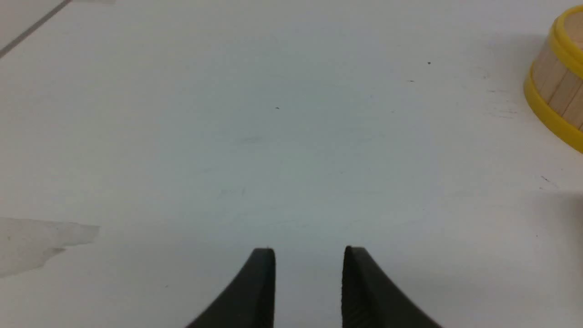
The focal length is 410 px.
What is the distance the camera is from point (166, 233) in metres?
0.255

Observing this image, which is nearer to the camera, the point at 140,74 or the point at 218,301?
the point at 218,301

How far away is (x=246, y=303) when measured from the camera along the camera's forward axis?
84mm

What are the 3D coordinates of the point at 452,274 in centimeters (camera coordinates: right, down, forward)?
(9.5, 6.3, 24.7)

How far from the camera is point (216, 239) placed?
254mm

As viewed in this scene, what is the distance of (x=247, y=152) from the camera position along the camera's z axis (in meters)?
0.315

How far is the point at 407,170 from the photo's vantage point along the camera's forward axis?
1.028 feet

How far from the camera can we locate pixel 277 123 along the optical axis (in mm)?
345

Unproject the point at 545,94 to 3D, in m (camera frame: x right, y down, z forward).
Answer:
(0.226, -0.068, 0.371)

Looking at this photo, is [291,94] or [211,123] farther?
[291,94]

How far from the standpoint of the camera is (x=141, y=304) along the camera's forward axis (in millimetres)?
220

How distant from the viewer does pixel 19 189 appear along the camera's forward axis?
27.2 cm

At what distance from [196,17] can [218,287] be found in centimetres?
35.9

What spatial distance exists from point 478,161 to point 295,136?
14.6cm

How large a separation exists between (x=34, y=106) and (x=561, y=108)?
44.2cm

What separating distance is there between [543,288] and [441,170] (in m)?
0.106

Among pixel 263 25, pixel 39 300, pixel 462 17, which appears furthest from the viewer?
pixel 462 17

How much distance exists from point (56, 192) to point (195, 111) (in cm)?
12.3

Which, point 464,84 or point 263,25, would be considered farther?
point 263,25

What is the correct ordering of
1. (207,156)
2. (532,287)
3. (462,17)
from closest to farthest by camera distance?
(532,287) → (207,156) → (462,17)

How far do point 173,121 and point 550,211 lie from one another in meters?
0.291

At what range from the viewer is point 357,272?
0.097 meters

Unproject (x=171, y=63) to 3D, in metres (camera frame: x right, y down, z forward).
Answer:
(-0.119, -0.103, 0.402)
